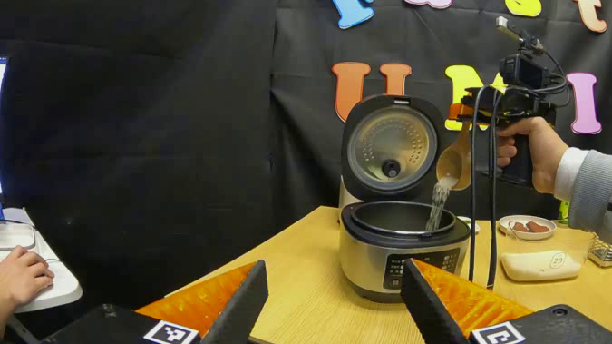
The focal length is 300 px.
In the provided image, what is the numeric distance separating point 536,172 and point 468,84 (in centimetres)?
83.6

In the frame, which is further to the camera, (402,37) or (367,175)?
(402,37)

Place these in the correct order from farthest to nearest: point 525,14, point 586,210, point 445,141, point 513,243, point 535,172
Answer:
point 525,14, point 513,243, point 445,141, point 535,172, point 586,210

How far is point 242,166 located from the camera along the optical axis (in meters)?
1.091

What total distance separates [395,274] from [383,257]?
40mm

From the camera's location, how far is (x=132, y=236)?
2.585 feet

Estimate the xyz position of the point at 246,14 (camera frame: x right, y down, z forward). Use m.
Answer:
(-0.265, -0.706, 0.989)

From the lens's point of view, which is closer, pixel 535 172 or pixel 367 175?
pixel 535 172

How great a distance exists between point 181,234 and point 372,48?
3.516 feet

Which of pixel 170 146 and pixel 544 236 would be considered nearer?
pixel 544 236

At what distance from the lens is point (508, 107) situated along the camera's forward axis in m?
0.246

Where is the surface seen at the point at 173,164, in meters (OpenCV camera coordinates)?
(-0.437, -0.016, 0.884)

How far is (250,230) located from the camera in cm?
114.4

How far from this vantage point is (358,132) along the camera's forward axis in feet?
1.804

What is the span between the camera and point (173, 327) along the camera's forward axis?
8.2 centimetres

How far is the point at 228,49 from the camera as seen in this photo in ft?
3.159

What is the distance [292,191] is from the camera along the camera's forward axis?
3.933 ft

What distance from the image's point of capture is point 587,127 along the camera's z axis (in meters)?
0.692

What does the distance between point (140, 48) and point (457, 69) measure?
1.120m

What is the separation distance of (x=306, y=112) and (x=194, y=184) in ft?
1.757

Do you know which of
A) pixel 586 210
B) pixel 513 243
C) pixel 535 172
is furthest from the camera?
pixel 513 243

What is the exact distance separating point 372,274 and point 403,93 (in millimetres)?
822

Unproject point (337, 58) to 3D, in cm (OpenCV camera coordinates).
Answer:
(12.1, -52.2, 108.8)
